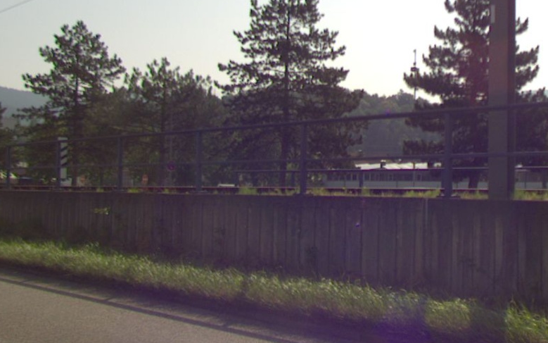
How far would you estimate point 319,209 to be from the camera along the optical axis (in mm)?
9011

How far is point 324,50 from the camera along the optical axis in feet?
124

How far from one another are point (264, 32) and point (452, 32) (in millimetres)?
11819

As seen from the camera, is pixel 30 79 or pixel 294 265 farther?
pixel 30 79

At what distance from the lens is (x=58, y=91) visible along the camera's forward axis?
2118 inches

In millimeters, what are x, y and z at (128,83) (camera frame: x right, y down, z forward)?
(-8860, -5335, 45151)

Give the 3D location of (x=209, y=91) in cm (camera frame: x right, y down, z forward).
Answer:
(-387, -485, 4472)

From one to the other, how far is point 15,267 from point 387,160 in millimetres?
6713

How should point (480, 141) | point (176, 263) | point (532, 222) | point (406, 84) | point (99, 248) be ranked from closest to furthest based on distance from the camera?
point (532, 222) → point (176, 263) → point (99, 248) → point (480, 141) → point (406, 84)

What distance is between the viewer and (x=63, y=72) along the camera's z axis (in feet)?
175

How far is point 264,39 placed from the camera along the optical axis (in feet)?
124

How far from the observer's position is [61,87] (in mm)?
53187

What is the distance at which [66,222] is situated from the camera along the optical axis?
14053mm

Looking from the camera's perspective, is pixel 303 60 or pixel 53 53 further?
pixel 53 53

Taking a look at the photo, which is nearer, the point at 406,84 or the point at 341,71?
the point at 406,84

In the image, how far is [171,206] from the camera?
1153 centimetres

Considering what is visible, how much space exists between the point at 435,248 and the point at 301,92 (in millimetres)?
28057

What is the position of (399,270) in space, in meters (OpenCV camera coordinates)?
(1.46, 1.12, 8.02)

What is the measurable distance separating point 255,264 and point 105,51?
155ft

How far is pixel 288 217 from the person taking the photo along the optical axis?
9527mm

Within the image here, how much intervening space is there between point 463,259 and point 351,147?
1115 inches

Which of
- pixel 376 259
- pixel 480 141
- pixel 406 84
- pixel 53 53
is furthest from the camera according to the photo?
pixel 53 53

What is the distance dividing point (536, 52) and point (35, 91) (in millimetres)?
36519
